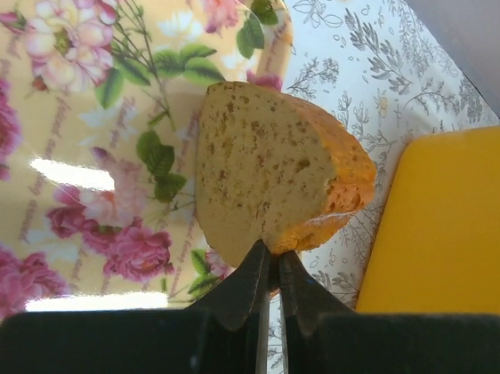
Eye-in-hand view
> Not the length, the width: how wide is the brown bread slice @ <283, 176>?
Maybe 6.0 centimetres.
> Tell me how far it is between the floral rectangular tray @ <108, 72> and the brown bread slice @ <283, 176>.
roughly 9.6 centimetres
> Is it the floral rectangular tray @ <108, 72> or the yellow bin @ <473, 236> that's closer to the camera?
That's the floral rectangular tray.
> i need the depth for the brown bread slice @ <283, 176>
12.7 centimetres.
